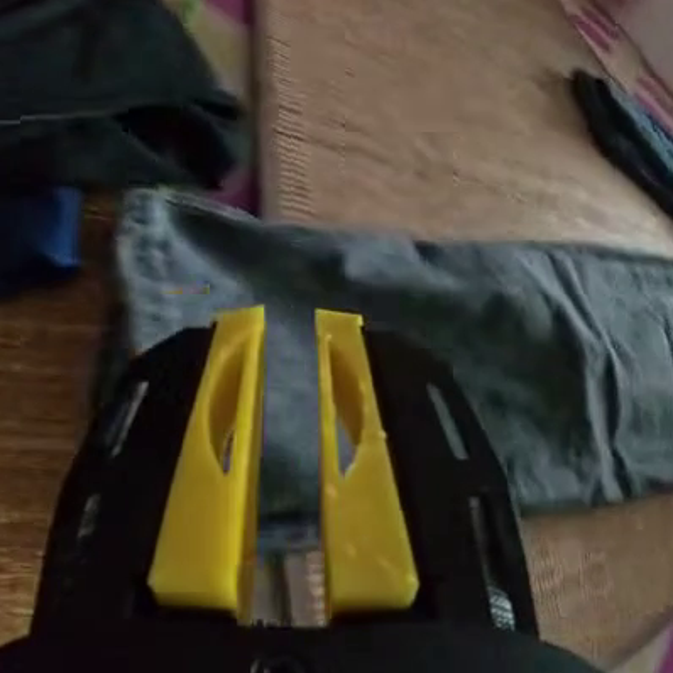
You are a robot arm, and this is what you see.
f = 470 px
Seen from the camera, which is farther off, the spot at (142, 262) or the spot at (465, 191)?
The spot at (465, 191)

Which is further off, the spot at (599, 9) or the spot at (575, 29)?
The spot at (599, 9)

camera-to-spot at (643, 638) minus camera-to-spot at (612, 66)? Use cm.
About -78.3 cm

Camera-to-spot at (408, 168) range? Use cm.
About 46.9 cm

